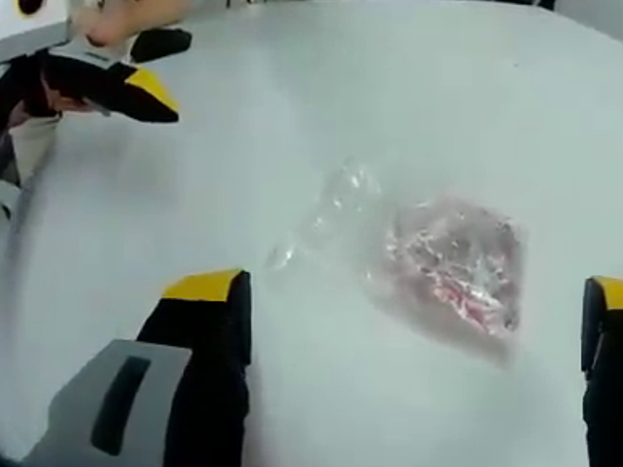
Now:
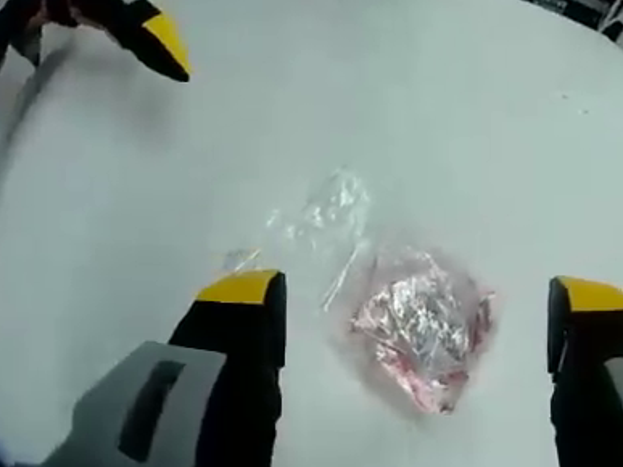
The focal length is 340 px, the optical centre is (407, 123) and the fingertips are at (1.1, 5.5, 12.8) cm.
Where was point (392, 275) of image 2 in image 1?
[419, 224]
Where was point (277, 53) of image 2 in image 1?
[251, 98]
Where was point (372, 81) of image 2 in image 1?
[343, 95]
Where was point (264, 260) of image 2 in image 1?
[301, 250]
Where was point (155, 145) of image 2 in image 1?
[163, 197]
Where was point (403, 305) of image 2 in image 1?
[438, 244]
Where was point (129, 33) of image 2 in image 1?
[113, 94]
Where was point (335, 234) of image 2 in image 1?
[357, 213]
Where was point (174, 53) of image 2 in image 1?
[160, 98]
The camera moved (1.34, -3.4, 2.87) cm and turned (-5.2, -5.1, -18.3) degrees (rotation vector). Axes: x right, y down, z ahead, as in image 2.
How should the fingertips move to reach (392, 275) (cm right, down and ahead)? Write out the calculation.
Same point in image 1: (419, 224)
Lens distortion: too large to triangulate
Depth ≈ 16.4 cm
Right of the camera ≈ -0.8 cm
Down from the camera ≈ 7.9 cm
Offset = (right, down, depth) - fingertips = (-0.8, 7.9, 16.4) - (1.1, 5.5, 12.8) = (-1.9, 2.4, 3.6) cm
Is that point where the fingertips would close? no
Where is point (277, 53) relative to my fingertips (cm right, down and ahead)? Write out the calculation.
Same point in image 1: (251, 98)
Lens distortion: too large to triangulate
Depth ≈ 28.2 cm
Right of the camera ≈ -11.6 cm
Down from the camera ≈ -6.1 cm
Offset = (right, down, depth) - fingertips = (-11.6, -6.1, 28.2) - (1.1, 5.5, 12.8) = (-12.7, -11.6, 15.4) cm
Is that point where the fingertips would close? no
